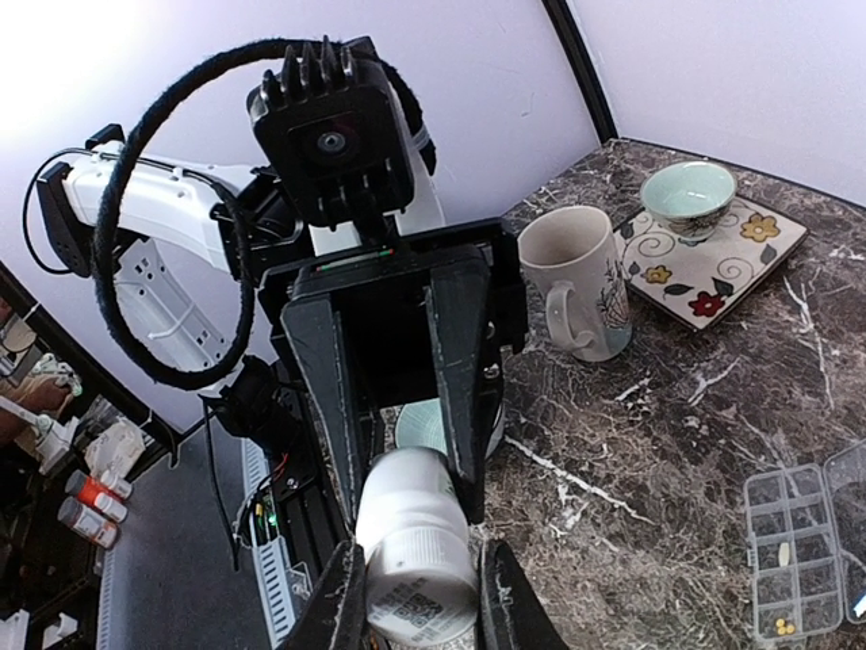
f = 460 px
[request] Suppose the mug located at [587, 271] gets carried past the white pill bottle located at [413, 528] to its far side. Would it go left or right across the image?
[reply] left
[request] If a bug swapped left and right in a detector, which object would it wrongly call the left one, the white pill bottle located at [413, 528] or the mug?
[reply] the mug
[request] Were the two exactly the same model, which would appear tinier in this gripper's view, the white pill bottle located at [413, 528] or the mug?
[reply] the mug
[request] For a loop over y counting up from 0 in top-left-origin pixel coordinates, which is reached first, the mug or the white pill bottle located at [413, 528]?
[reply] the mug
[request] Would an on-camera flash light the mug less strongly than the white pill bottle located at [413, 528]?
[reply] yes
